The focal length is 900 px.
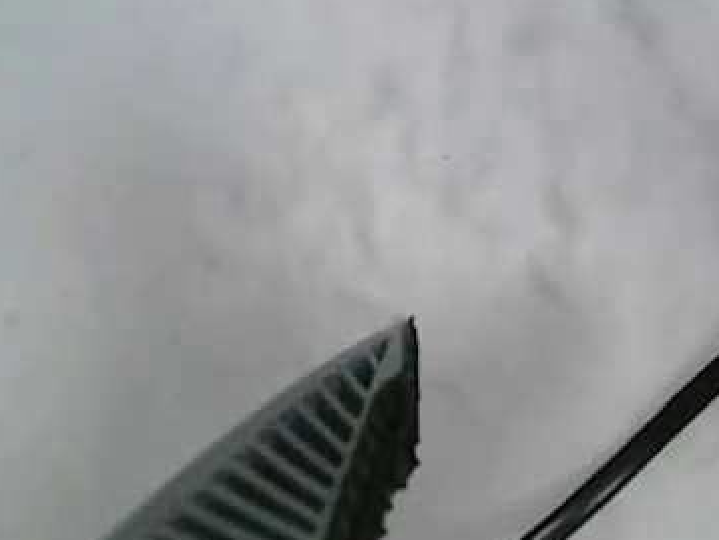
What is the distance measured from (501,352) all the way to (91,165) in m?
0.12

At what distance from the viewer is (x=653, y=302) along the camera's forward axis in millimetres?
170

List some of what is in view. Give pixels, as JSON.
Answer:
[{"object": "cord", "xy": [671, 420]}]

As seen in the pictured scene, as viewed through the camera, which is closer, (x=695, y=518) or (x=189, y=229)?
(x=695, y=518)

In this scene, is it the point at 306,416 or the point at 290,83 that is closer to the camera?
the point at 306,416

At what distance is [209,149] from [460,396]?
0.282 feet

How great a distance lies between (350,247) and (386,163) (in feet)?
0.07

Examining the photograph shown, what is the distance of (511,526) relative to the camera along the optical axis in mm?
174

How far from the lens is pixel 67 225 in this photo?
23.3 cm

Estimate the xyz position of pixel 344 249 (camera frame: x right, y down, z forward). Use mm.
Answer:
(-3, -4, 200)

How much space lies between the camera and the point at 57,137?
240 mm

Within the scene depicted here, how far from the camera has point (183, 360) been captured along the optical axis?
212mm

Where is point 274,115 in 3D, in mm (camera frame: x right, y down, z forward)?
(-20, -36, 214)

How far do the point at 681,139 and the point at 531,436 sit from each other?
2.57 inches

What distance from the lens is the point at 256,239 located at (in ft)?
0.69

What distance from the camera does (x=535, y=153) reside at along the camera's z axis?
0.18 m

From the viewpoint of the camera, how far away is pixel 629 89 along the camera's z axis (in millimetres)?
179
